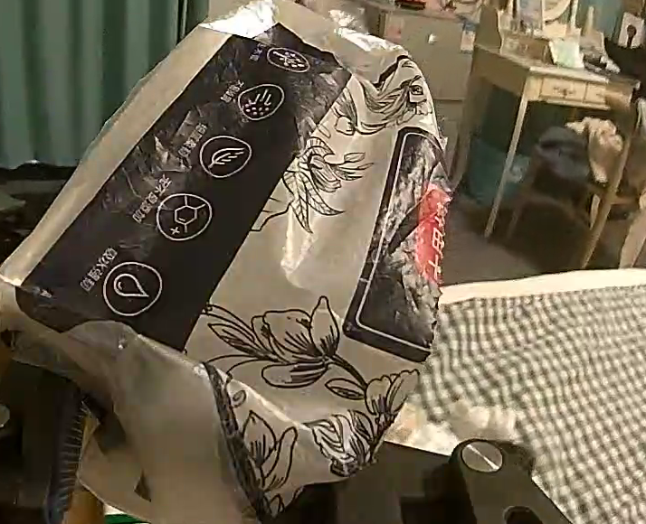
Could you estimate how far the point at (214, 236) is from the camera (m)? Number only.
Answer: 0.082
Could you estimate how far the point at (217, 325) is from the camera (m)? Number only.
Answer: 0.076
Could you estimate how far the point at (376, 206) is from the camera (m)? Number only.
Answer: 0.090
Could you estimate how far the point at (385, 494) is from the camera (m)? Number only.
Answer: 0.074
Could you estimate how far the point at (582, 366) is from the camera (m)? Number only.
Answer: 0.613
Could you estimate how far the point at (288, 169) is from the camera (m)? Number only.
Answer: 0.089
